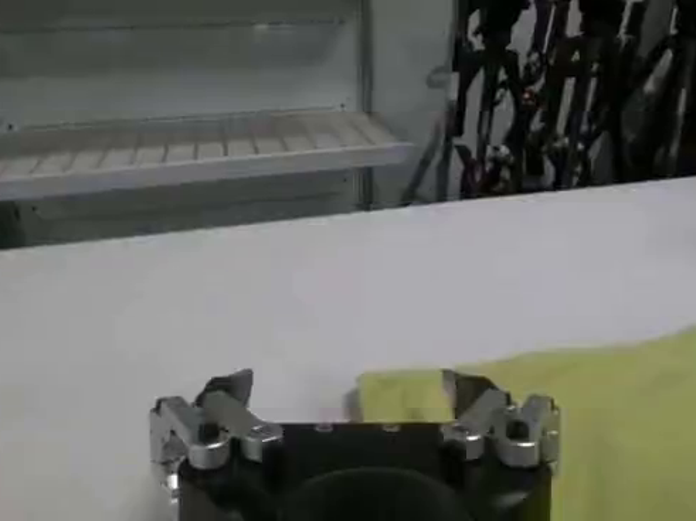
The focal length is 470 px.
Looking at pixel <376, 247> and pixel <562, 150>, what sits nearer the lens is pixel <376, 247>.
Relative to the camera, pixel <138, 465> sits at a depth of 8 inches.
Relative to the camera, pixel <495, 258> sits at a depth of 16 inches.
